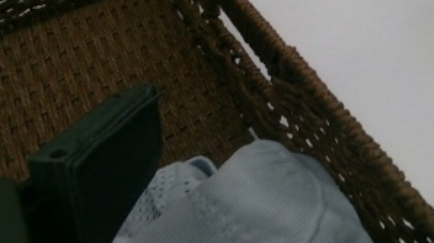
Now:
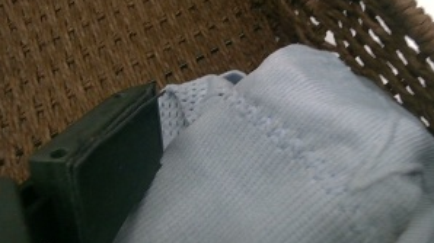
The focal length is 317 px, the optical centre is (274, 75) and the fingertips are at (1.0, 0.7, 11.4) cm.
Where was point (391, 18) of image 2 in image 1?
[326, 114]
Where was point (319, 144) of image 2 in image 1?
[262, 238]
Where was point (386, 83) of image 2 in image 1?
[330, 164]
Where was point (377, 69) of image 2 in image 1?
[322, 151]
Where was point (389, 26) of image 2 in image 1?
[327, 120]
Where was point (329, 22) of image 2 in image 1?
[282, 109]
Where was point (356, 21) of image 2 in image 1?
[302, 111]
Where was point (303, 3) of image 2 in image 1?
[261, 91]
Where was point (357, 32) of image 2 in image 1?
[304, 120]
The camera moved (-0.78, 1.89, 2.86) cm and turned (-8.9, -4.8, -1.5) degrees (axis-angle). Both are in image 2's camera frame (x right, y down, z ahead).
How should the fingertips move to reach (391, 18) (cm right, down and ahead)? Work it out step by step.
Same point in image 1: (326, 114)
Lens distortion: small
Corrected for the turn = (326, 114) rotated by (8.9, 4.8, 1.5) degrees = (353, 66)
Shift in y = 66 - 18 = 48 px
Pixels from centre = 66 - 75 = -9 px
Depth = (focal length * move down - pixels from centre * move ahead) / shift = (317 * 1.89 - (-9) * 2.86) / 48 = (599.13 - (-25.74)) / 48 = 624.87 / 48 = 13.0 cm
Right of the camera = (x - centre x) * depth / focal length = (391 - 274) * 13.0 / 317 = 4.8 cm
Down from the camera = (y - centre y) * depth / focal length = (18 - 75) * 13.0 / 317 = -2.3 cm
From the fingertips = (right, down, depth) - fingertips = (4.8, -2.3, 13.0) - (1.0, 0.7, 11.4) = (3.8, -3.0, 1.6) cm
Between the fingers? no
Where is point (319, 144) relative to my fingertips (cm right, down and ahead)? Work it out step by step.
Same point in image 1: (262, 238)
Lens distortion: small
Corrected for the turn = (262, 238) rotated by (8.9, 4.8, 1.5) degrees = (285, 180)
Shift in y = 180 - 144 = 36 px
Pixels from centre = 180 - 75 = 105 px
Depth = (focal length * move down - pixels from centre * move ahead) / shift = (317 * 1.89 - 105 * 2.86) / 36 = (599.13 - 300.3) / 36 = 298.83 / 36 = 8.3 cm
Right of the camera = (x - centre x) * depth / focal length = (319 - 274) * 8.3 / 317 = 1.2 cm
Down from the camera = (y - centre y) * depth / focal length = (144 - 75) * 8.3 / 317 = 1.8 cm
From the fingertips = (right, down, depth) - fingertips = (1.2, 1.8, 8.3) - (1.0, 0.7, 11.4) = (0.2, 1.1, -3.1) cm
Between the fingers? maybe
